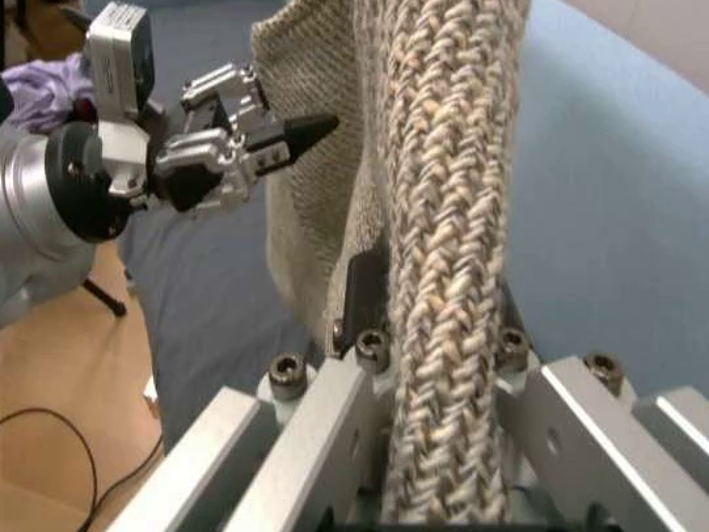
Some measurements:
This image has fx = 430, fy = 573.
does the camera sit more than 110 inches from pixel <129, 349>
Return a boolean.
false
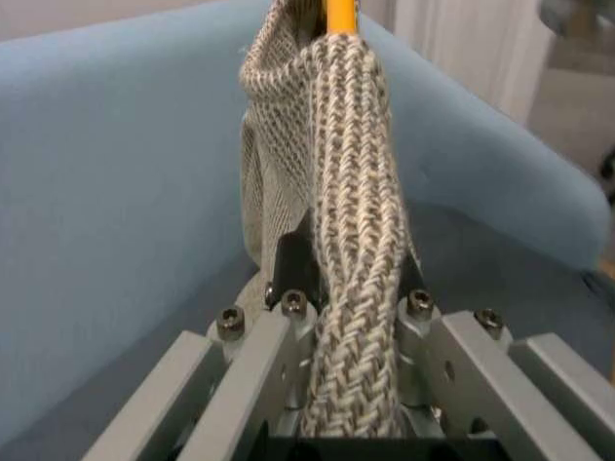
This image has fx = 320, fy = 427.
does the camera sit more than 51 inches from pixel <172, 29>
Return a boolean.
false
